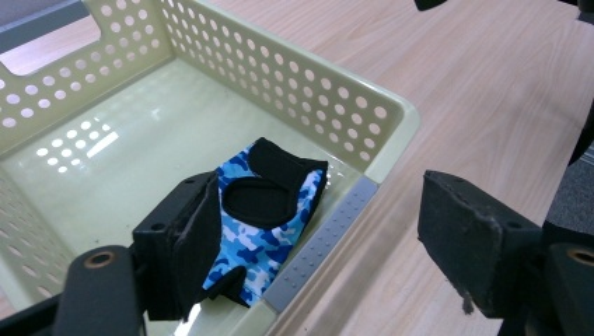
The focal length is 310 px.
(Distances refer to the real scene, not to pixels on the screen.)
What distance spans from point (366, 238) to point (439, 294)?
0.196 feet

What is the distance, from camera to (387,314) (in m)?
0.20

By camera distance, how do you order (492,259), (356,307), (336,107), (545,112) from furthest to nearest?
(545,112), (336,107), (356,307), (492,259)

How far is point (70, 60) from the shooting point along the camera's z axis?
27.4 cm

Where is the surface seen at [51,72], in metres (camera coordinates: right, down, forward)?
(-0.217, -0.085, 0.266)

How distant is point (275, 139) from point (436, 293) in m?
0.18

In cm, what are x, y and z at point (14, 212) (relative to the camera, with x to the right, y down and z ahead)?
(-18.1, 2.8, 19.4)

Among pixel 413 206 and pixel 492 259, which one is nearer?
pixel 492 259

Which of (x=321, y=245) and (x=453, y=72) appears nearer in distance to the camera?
(x=321, y=245)

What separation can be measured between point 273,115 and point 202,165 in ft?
0.27

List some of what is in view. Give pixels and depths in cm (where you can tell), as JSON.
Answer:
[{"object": "pale yellow perforated basket", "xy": [392, 118]}, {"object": "blue camouflage fingerless glove", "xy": [271, 231], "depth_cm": 19.6}]

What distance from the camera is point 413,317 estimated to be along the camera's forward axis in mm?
197

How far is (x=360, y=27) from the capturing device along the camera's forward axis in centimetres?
38.4

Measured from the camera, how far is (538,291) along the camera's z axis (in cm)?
6.1

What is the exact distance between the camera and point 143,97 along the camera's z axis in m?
0.31

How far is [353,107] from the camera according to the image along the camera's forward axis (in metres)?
0.22

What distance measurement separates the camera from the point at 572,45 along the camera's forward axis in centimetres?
36.8

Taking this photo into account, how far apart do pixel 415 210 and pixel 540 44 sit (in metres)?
0.30
